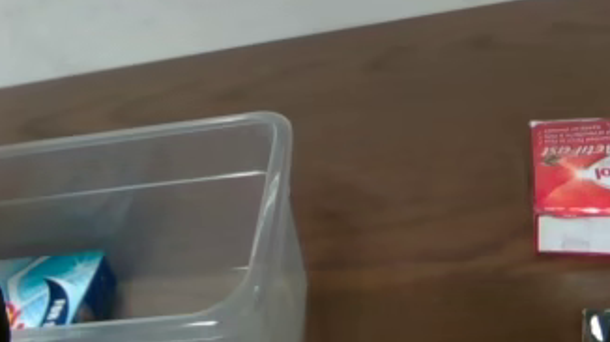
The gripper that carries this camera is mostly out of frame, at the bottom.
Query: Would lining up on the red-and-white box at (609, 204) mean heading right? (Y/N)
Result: Y.
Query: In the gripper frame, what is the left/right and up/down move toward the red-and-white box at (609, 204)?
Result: Right: 146mm; down: 92mm.
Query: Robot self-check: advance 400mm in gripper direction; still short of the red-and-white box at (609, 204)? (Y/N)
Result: N.
